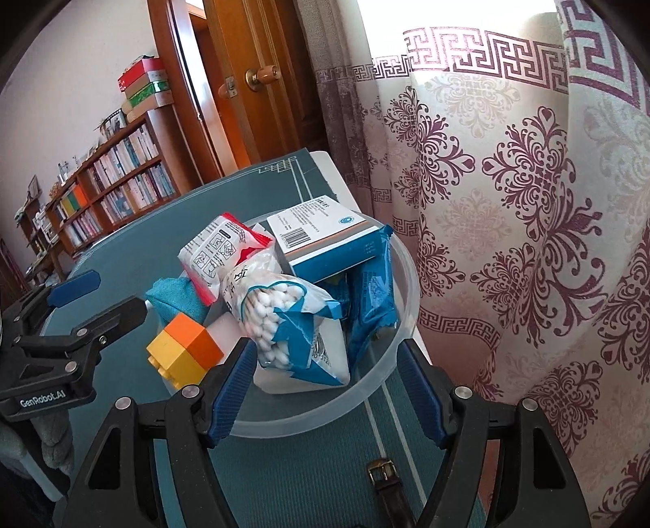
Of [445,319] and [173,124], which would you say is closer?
[445,319]

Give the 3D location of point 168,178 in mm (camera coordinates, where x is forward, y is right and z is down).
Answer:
(1126, -882, -543)

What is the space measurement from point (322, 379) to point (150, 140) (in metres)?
1.484

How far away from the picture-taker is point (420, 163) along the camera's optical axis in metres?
0.257

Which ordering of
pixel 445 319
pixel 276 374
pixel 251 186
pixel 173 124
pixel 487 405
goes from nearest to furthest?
1. pixel 487 405
2. pixel 276 374
3. pixel 445 319
4. pixel 251 186
5. pixel 173 124

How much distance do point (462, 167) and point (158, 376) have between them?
0.367 m

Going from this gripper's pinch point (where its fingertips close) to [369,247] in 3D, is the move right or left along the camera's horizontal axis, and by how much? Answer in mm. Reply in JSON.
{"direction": "right", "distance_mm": 28}

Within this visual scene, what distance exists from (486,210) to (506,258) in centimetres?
7.6

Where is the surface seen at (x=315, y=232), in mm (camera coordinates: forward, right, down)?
(173, -7, -30)

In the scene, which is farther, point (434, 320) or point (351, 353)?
point (434, 320)

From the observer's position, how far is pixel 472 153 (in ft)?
0.641

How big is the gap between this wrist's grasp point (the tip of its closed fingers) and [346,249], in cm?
6.1

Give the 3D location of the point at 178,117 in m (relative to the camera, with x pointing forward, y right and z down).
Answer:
(1.018, -0.830, -0.886)

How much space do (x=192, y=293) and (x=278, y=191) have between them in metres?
0.263

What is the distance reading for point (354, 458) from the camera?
0.402 ft

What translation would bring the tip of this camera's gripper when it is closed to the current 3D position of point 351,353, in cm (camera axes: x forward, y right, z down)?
(2.2, 1.5, 1.3)

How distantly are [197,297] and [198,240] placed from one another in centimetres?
4.6

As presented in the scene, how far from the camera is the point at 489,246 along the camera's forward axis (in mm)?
260

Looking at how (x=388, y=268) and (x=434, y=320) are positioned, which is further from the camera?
(x=434, y=320)

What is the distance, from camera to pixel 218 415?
6.7 centimetres

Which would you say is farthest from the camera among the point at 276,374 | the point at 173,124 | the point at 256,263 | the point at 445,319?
the point at 173,124

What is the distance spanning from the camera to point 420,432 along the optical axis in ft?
0.410

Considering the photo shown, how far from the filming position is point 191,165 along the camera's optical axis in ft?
3.964

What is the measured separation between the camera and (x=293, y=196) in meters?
0.367

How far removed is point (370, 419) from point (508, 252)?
0.259m

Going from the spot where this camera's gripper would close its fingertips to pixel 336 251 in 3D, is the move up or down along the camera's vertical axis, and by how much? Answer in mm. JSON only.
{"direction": "up", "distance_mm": 51}

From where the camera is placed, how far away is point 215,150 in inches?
48.54
